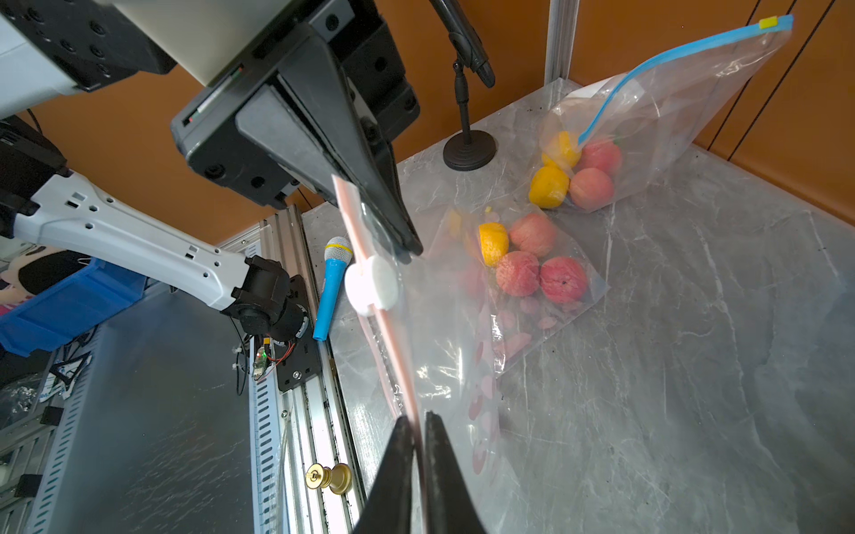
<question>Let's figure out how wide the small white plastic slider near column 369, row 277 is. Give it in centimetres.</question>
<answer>1.5 centimetres.</answer>
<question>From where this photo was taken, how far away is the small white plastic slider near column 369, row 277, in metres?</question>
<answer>0.086 metres.</answer>
